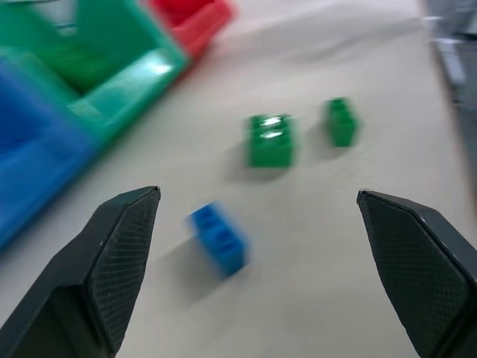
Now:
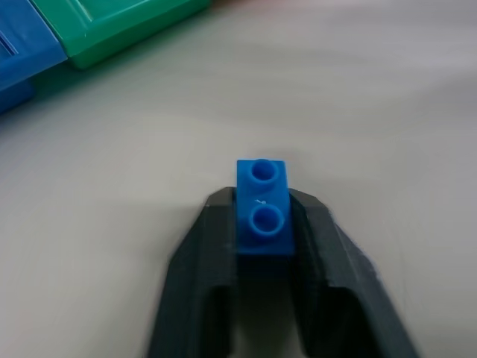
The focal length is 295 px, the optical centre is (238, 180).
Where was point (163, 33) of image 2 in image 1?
[143, 116]
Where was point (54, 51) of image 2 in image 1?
[88, 149]
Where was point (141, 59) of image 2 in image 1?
[135, 138]
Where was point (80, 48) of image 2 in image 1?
[101, 141]
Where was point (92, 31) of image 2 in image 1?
[107, 128]
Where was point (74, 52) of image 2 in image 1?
[98, 145]
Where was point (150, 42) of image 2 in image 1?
[136, 125]
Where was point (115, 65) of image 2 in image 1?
[118, 147]
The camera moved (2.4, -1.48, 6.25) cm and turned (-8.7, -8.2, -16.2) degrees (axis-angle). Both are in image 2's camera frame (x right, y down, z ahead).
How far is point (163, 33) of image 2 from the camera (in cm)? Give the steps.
Match in image 1: (143, 116)
Lens distortion: small
Corrected for the turn = (143, 116) rotated by (8.7, 8.2, 16.2) degrees = (212, 51)
Parallax in x = 212 - 163 = 49 px
Pixels from centre = 212 - 238 = -26 px
Depth = (focal length * move right - pixels from centre * move ahead) / parallax = (295 * 2.4 - (-26) * 6.25) / 49 = (708 - (-162.5)) / 49 = 870.5 / 49 = 17.8 cm
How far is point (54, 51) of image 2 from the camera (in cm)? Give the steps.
Match in image 1: (88, 149)
Lens distortion: small
Corrected for the turn = (88, 149) rotated by (8.7, 8.2, 16.2) degrees = (153, 72)
Parallax in x = 153 - 54 = 99 px
Pixels from centre = 153 - 238 = -85 px
Depth = (focal length * move right - pixels from centre * move ahead) / parallax = (295 * 2.4 - (-85) * 6.25) / 99 = (708 - (-531.25)) / 99 = 1239.25 / 99 = 12.5 cm
